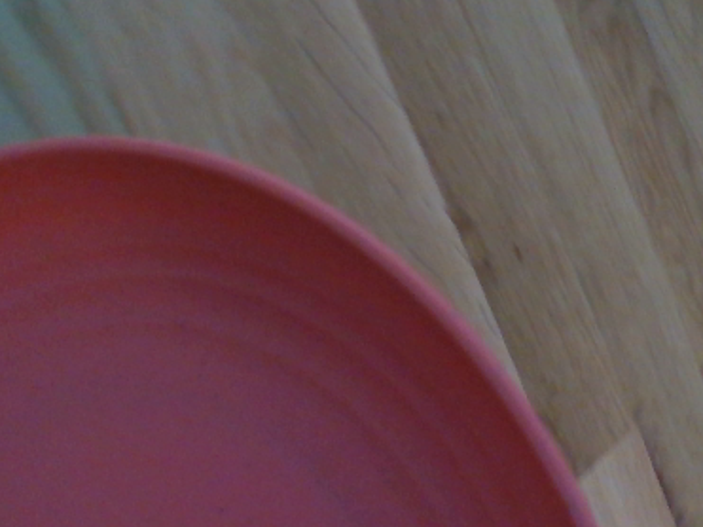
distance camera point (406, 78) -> 15.7 inches
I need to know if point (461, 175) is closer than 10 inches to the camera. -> no
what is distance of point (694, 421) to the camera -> 18.7 inches
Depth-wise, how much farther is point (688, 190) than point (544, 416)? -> 3.0 inches
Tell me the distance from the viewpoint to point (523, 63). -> 17.3 inches
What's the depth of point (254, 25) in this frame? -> 14.2 inches
